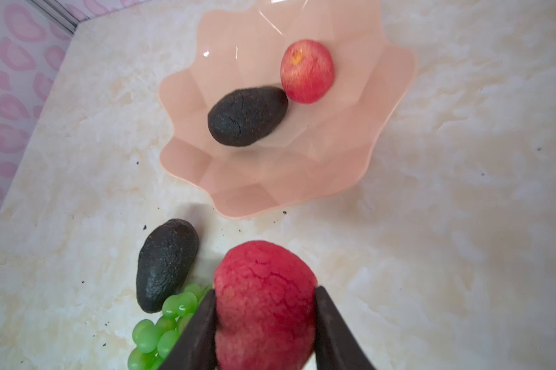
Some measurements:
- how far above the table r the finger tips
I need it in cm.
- 13.0cm
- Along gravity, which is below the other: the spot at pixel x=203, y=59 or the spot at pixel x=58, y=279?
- the spot at pixel x=58, y=279
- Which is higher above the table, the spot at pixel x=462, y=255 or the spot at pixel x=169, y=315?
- the spot at pixel x=169, y=315
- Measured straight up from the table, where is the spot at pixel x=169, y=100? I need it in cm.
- 5.8cm
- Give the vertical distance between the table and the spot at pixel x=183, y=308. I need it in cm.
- 5.4cm
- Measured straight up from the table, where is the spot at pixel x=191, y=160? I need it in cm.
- 4.5cm
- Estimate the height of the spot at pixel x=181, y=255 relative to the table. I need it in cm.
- 3.7cm
